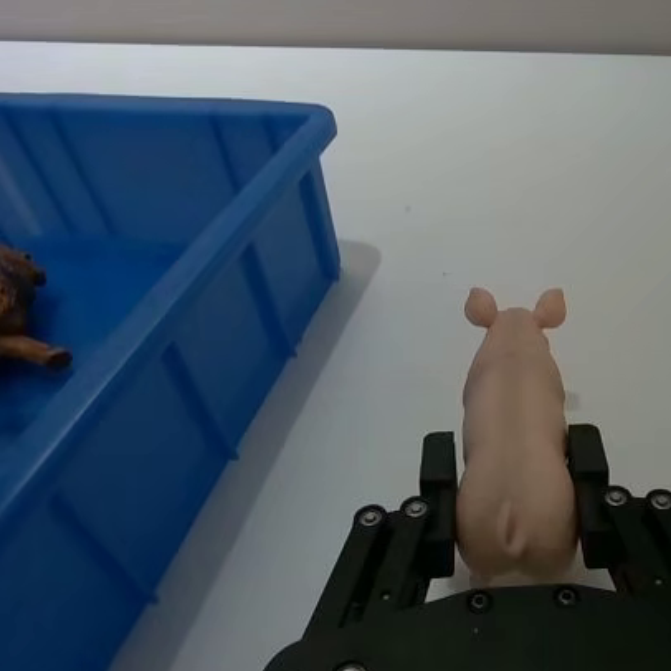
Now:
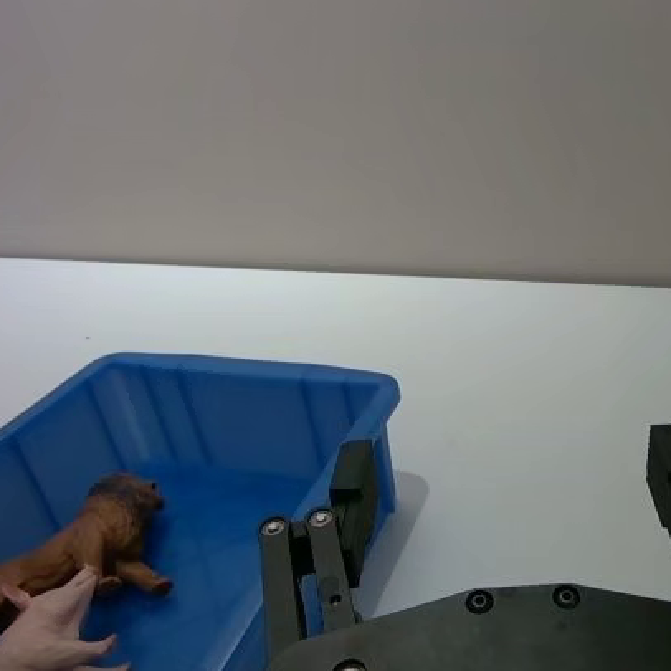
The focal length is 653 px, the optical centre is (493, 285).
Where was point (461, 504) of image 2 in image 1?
[420, 271]
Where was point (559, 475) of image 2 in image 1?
[535, 239]
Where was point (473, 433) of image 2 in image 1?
[433, 200]
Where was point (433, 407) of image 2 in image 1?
[386, 176]
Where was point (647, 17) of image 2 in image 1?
out of view
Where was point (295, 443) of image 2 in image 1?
[213, 204]
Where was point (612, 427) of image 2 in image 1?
[597, 191]
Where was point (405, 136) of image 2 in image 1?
out of view
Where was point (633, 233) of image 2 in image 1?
out of view
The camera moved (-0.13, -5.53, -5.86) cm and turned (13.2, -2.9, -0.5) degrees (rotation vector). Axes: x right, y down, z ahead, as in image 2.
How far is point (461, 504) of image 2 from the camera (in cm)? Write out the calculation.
Match in image 1: (420, 271)
Lens distortion: small
Corrected for the turn = (420, 271) rotated by (-13.2, 2.9, 0.5) degrees = (452, 423)
Disparity in y = 423 - 504 = -81 px
Pixels from centre = 423 - 285 = 138 px
Depth = (focal length × move down - pixels from centre × move ahead) / disparity = (653 × (-5.53) - 138 × (-5.86)) / (-81) = (-3611.09 - (-808.68)) / (-81) = -2802.41 / (-81) = 34.6 cm
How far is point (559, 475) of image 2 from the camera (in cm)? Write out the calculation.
Match in image 1: (535, 239)
Lens distortion: small
Corrected for the turn = (535, 239) rotated by (-13.2, 2.9, 0.5) degrees = (569, 391)
Disparity in y = 391 - 475 = -84 px
Pixels from centre = 391 - 285 = 106 px
Depth = (focal length × move down - pixels from centre × move ahead) / disparity = (653 × (-5.53) - 106 × (-5.86)) / (-84) = (-3611.09 - (-621.16)) / (-84) = -2989.93 / (-84) = 35.6 cm
